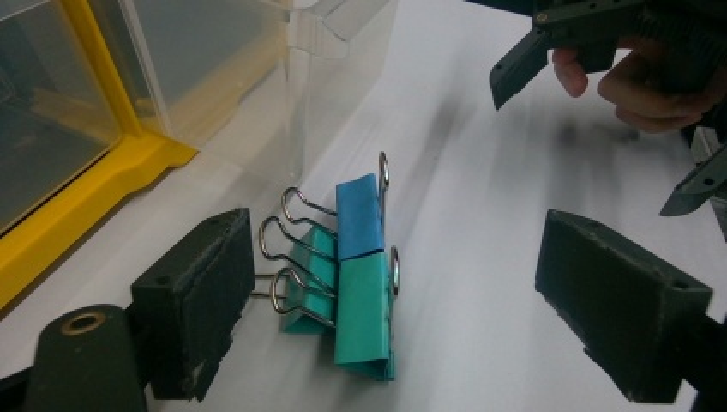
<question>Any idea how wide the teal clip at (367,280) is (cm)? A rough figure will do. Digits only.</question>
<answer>2</answer>
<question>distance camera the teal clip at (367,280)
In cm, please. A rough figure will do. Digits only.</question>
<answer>15</answer>
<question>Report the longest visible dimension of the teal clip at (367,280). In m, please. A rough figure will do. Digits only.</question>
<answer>0.04</answer>
